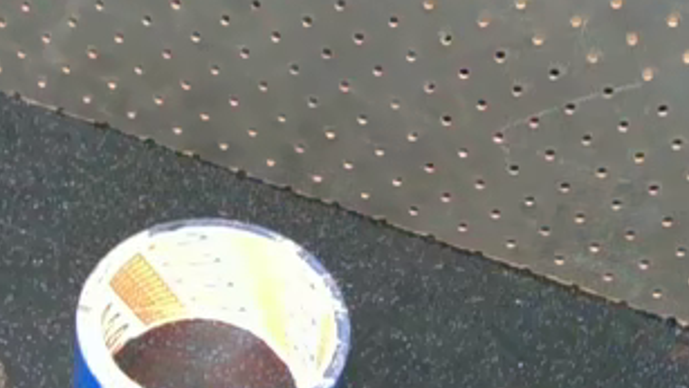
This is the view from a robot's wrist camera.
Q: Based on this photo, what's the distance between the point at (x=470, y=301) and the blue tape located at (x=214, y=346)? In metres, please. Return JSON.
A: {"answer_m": 0.125}
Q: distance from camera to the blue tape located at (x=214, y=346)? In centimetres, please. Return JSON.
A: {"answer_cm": 29.7}
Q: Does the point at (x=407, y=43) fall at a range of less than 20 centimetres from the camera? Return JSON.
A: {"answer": false}
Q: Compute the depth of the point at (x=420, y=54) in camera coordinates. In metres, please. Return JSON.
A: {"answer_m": 0.338}
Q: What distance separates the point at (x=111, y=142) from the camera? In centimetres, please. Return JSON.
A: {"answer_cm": 38.3}
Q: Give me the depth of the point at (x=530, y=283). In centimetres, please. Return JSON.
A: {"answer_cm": 37.3}
